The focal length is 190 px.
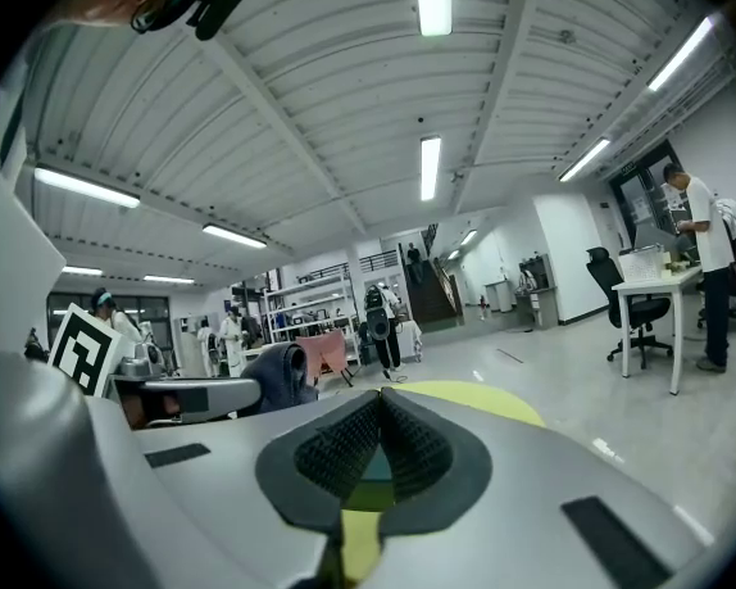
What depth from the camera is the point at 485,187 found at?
3099 millimetres

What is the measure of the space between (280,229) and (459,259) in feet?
13.863

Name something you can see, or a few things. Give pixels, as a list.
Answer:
- box (376, 462)

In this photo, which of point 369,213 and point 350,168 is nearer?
point 350,168

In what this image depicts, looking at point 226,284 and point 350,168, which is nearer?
point 350,168

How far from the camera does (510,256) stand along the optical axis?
3751 mm

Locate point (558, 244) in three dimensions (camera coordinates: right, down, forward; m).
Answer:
(3.379, -0.913, 2.509)

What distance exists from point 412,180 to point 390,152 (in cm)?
69.0

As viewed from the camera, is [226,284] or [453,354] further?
[226,284]

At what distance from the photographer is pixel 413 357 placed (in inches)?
124.20

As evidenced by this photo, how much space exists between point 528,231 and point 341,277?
150.73 inches

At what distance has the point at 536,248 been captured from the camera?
113.36 inches

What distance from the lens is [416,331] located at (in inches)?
122.61

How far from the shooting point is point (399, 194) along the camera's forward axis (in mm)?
3167

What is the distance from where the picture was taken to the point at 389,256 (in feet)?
15.098

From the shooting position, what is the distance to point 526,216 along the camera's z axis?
2.943 meters

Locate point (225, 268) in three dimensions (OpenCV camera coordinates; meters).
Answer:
(-3.750, -0.672, 4.478)

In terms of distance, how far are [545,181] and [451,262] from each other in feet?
9.206
